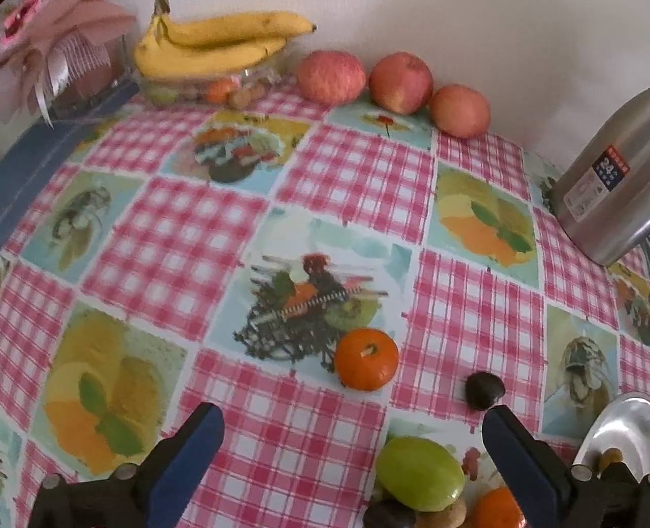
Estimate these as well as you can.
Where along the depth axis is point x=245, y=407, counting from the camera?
166 mm

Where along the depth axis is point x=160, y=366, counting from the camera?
173 mm

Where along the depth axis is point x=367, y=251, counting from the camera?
230 mm

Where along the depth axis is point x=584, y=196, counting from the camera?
245 mm

